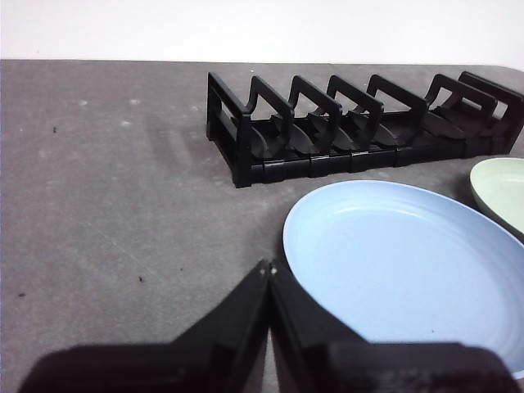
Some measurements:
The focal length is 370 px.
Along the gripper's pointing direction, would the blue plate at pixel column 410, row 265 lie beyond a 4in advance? yes
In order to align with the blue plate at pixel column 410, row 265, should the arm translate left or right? Right for the blue plate at pixel column 410, row 265.
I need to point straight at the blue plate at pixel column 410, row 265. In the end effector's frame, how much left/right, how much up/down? It's 4.5in right and 3.3in down.
